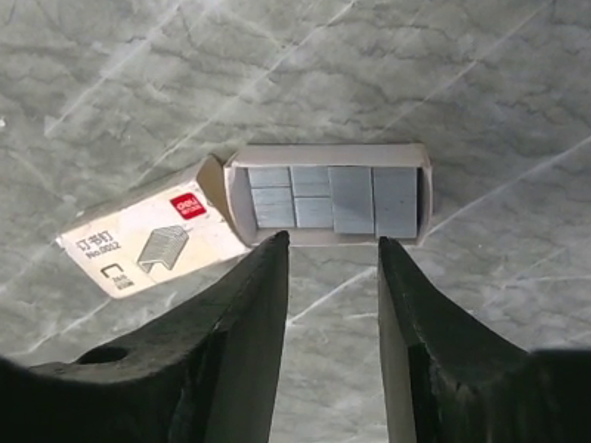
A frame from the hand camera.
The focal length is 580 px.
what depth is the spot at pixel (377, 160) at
6.4 in
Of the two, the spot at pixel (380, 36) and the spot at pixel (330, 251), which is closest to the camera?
the spot at pixel (380, 36)
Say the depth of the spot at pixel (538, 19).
5.5 in
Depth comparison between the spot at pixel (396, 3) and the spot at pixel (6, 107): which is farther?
the spot at pixel (6, 107)
